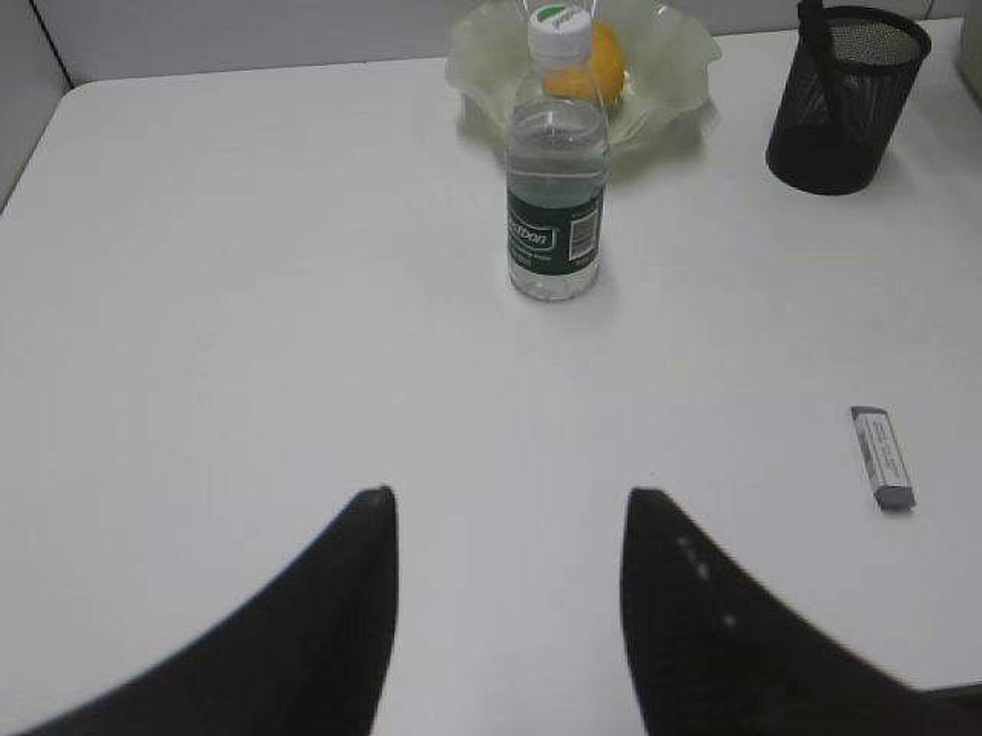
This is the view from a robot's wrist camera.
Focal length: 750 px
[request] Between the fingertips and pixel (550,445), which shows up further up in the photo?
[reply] pixel (550,445)
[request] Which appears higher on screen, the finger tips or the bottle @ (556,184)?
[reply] the bottle @ (556,184)
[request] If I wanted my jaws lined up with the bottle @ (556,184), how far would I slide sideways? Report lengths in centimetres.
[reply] right 3
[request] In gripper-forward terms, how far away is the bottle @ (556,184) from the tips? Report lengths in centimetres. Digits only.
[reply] 32
